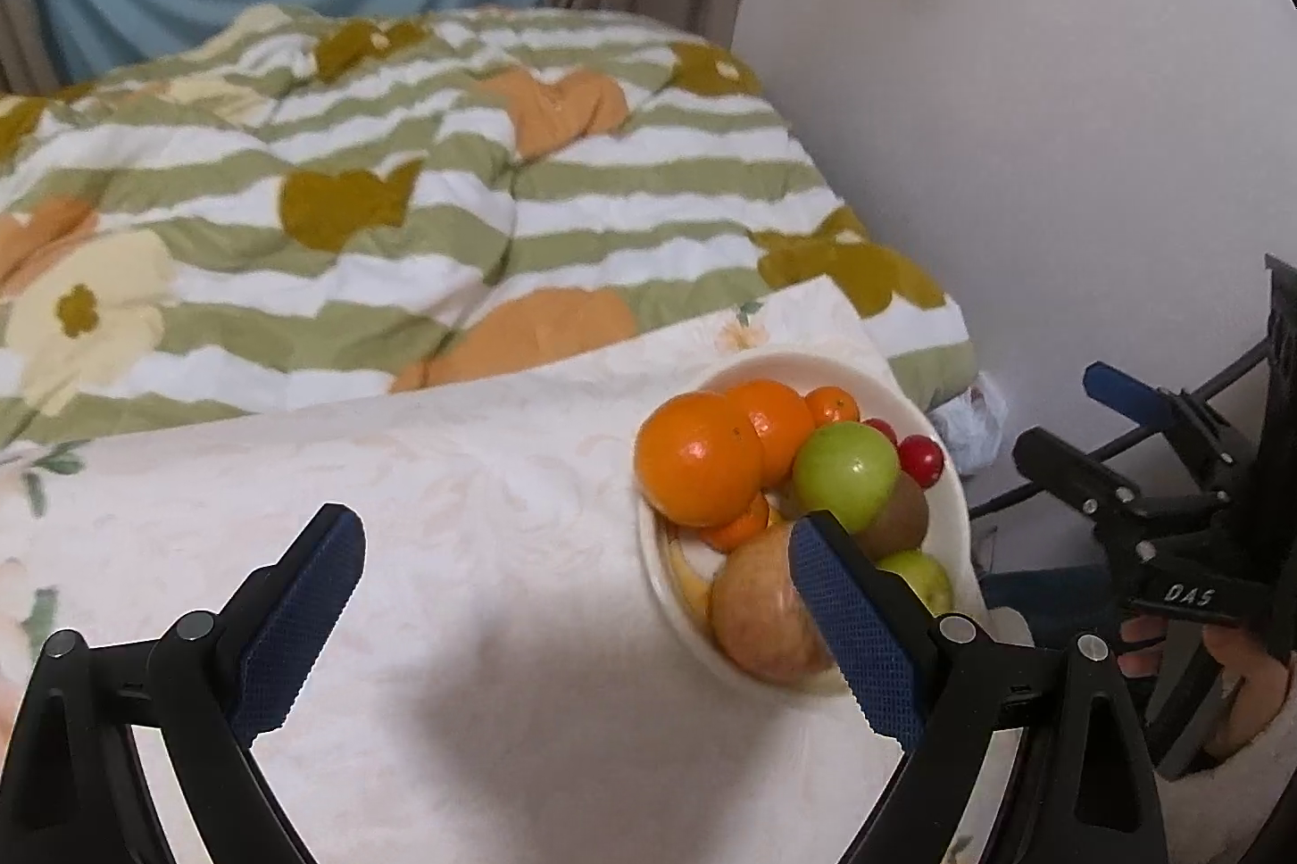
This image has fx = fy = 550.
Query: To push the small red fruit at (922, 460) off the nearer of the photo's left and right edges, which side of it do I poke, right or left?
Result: left
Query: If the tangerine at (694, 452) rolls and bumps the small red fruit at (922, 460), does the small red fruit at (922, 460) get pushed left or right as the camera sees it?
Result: right
